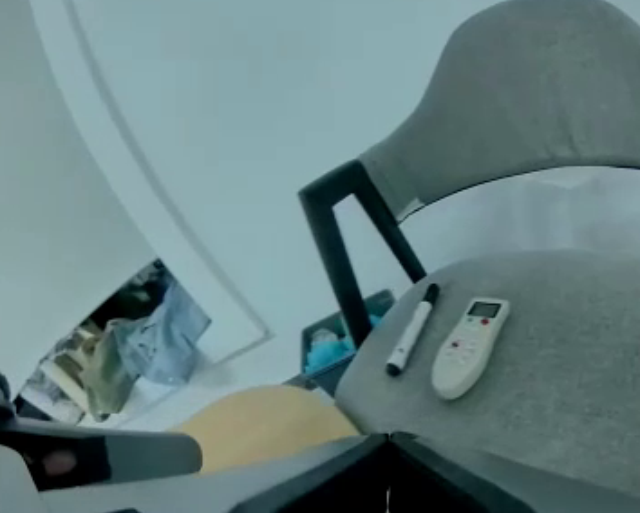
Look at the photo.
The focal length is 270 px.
Question: what depth is the black marker near x=409, y=331 at
Give it in centimetres. Just the number.
Answer: 28.0

Question: Identify whichever of the white remote near x=469, y=342 and the point at x=431, y=246 lies farther from the camera.
Answer: point at x=431, y=246

Question: Less than 20 cm from the camera: is that where the point at x=442, y=111 is?
Answer: no

Question: Hey, which is nearer the camera, the point at x=602, y=419 or the point at x=519, y=398?
Answer: point at x=602, y=419

